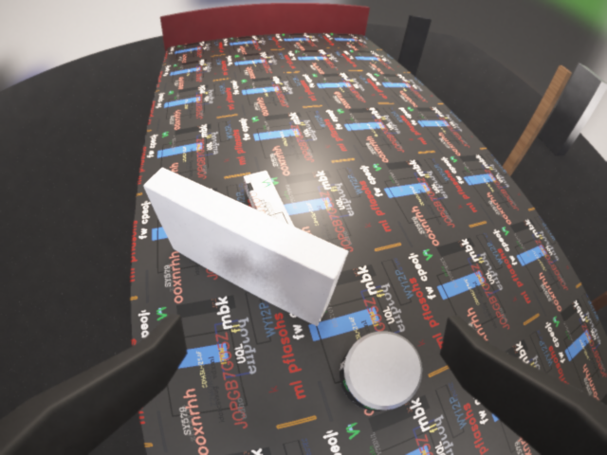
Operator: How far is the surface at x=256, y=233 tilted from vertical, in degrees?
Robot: 90°
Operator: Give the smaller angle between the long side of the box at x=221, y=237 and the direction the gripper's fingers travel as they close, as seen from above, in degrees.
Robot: 26°
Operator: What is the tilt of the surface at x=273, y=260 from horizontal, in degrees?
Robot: 90°
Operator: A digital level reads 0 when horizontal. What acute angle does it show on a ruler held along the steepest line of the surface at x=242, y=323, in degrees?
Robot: 0°
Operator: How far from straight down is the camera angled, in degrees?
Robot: 36°
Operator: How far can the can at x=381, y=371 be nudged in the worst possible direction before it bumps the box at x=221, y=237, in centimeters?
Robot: 4 cm
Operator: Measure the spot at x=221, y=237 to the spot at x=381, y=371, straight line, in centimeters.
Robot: 20 cm
